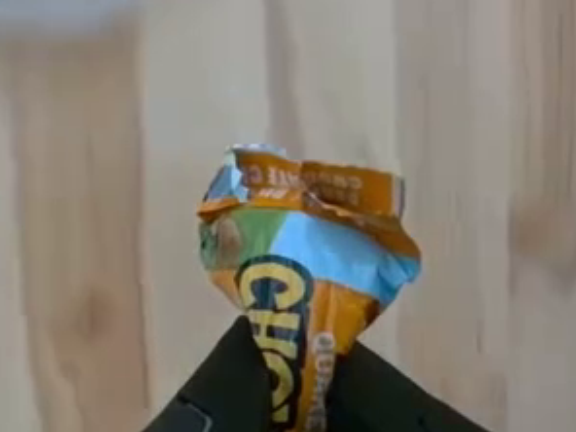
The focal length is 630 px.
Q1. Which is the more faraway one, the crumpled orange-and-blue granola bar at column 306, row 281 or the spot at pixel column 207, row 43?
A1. the spot at pixel column 207, row 43

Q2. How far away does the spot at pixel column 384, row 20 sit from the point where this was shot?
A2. 227 mm

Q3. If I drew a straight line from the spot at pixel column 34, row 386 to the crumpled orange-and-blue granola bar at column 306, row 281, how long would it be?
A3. 158 mm

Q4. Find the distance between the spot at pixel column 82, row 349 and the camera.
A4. 210 mm

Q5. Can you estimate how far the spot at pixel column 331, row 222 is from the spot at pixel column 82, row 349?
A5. 149 mm

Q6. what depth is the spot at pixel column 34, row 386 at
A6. 206 mm

